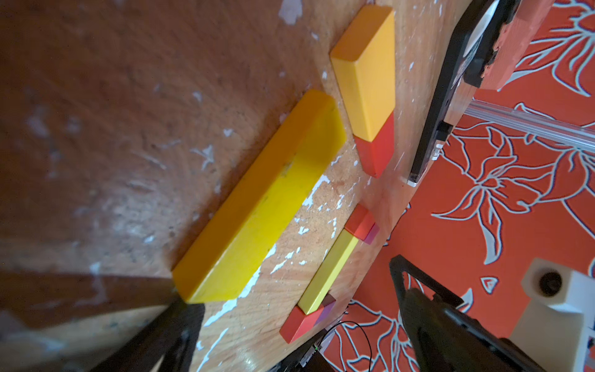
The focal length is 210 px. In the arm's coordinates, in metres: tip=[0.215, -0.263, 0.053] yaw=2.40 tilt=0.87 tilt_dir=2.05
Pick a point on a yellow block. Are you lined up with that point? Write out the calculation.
Yellow block: at (267, 200)
Going straight down, the gripper lands at: (252, 248)
Gap right in the image: about 0.005 m
Gap up in the image: about 0.042 m
Image right, in the arm's axes = (cos(yaw), sin(yaw)) = (cos(2.40), sin(2.40)) = (-0.737, 0.675)
Image up, in the arm's axes = (-sin(yaw), cos(yaw)) = (-0.675, -0.737)
Move = gap right * image right + gap up * image up = 0.005 * (-0.737, 0.675) + 0.042 * (-0.675, -0.737) = (-0.032, -0.028) m
Goal = tip + move = (0.215, -0.263) + (-0.032, -0.028) = (0.183, -0.291) m
Distance to move = sqrt((-0.032)^2 + (-0.028)^2) = 0.043 m
Lined up (within 0.02 m)? 0.043 >= 0.02, so no
